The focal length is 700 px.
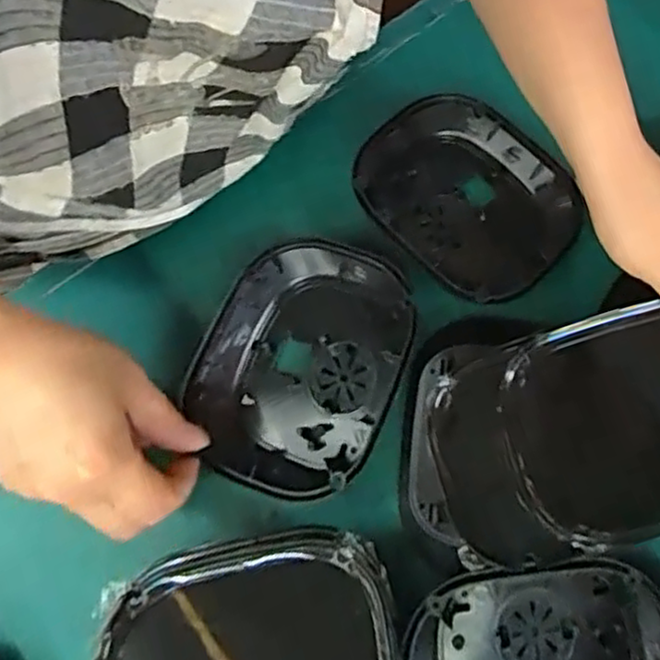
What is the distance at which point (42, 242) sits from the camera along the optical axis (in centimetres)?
44.4

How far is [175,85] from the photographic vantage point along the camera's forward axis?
300mm

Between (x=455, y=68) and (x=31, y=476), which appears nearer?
(x=31, y=476)

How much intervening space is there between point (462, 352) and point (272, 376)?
0.114m

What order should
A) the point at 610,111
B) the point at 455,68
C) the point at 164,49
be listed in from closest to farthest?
the point at 164,49 → the point at 610,111 → the point at 455,68

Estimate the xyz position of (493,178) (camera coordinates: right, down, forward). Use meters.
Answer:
(0.111, -0.103, 0.454)

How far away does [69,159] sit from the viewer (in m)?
0.309

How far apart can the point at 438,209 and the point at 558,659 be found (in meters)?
0.259

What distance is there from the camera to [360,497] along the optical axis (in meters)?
0.435

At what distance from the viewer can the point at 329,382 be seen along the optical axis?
0.439 meters

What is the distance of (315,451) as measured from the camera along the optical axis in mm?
430

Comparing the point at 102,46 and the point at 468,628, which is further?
the point at 468,628

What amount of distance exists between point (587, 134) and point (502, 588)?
24.7cm

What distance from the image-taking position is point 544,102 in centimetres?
34.8

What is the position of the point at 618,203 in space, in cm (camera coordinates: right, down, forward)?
(14.9, -6.5, 33.8)

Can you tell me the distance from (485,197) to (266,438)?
0.662 feet

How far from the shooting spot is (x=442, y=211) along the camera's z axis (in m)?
0.447

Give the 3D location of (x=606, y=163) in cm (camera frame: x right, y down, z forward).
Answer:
(14.2, -8.5, 33.4)

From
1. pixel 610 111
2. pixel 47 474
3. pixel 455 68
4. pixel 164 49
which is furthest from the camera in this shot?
pixel 455 68

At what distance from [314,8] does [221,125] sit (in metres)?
0.125

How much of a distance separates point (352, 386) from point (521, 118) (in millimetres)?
202

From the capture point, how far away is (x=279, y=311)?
451mm

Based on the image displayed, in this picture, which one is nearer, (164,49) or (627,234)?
(164,49)
